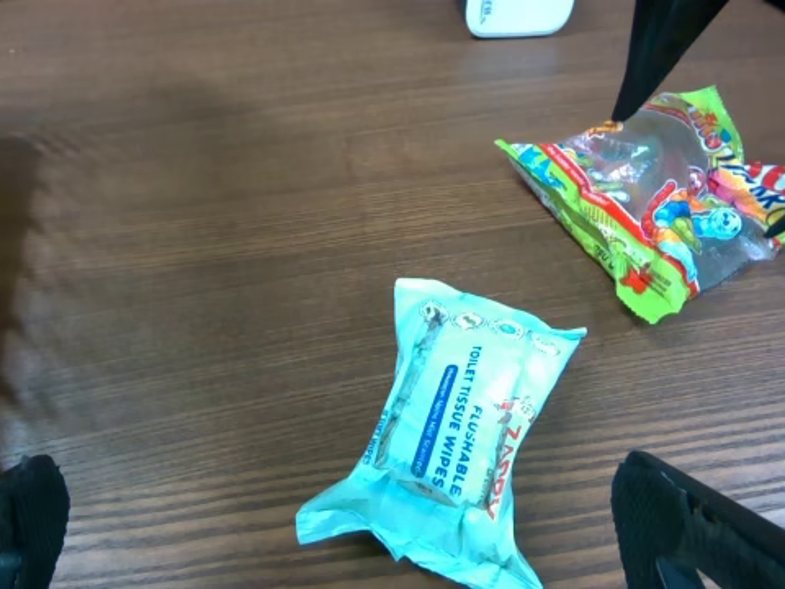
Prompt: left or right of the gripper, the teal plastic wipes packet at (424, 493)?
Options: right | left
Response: right

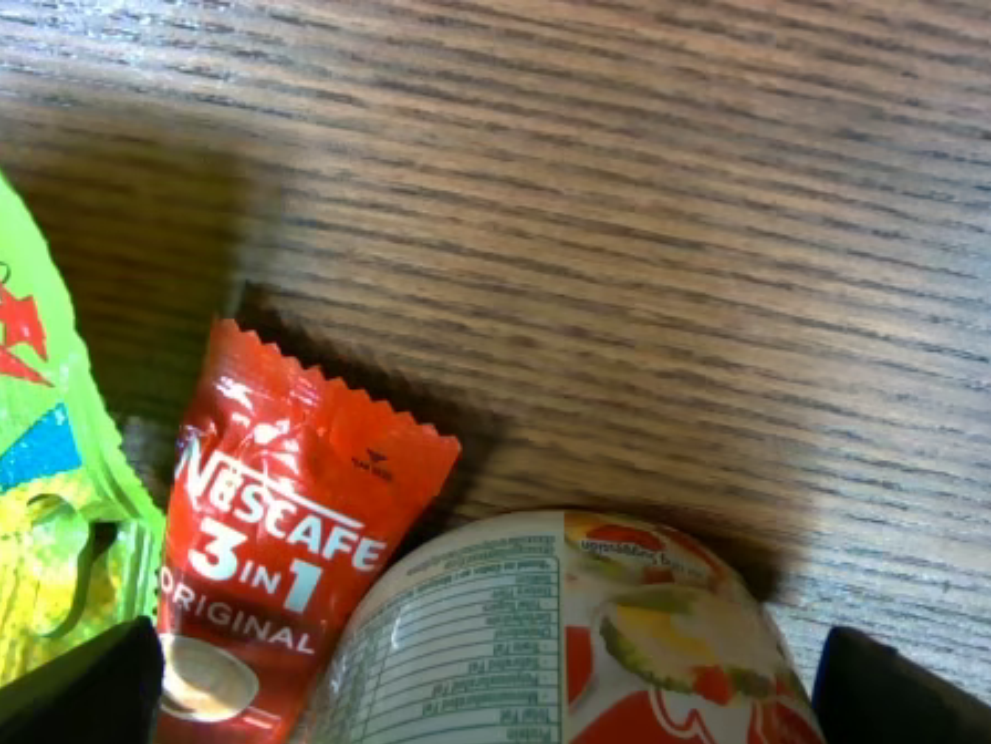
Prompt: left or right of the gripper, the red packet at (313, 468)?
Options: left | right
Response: left

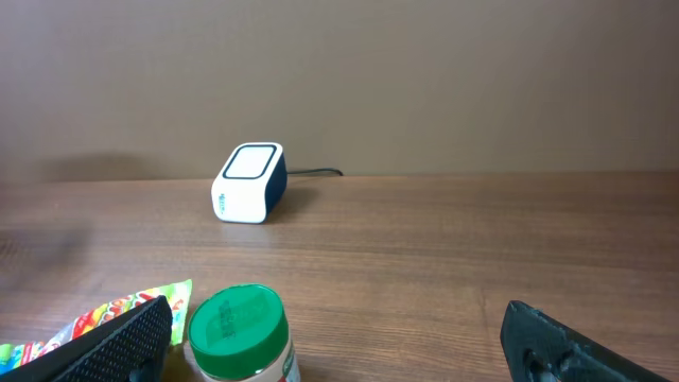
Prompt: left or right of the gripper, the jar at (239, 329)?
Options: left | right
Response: left

